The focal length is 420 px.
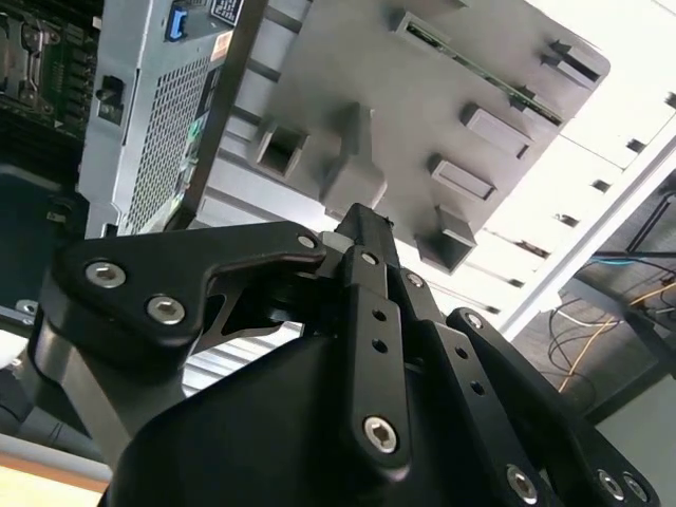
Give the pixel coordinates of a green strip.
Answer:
(469,64)

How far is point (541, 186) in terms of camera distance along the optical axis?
368mm

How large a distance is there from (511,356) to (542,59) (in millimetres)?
280

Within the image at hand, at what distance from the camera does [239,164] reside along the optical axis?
36.8 cm

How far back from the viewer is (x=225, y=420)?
6.3cm

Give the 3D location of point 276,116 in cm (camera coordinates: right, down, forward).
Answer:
(-4.9, -10.9, 34.0)

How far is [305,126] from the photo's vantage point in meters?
0.342

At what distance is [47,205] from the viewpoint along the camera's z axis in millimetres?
342

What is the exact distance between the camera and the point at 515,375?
0.346ft

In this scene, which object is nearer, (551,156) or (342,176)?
(342,176)

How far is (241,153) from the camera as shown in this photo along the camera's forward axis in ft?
1.193

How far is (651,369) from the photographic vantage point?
5.143ft

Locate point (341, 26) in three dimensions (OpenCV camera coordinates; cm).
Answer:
(0.4, -16.3, 30.3)

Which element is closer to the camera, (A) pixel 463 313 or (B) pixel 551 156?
(A) pixel 463 313

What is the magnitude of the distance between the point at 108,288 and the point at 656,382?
1.983m

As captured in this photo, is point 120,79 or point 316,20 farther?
point 316,20

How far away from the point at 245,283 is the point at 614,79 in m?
0.351
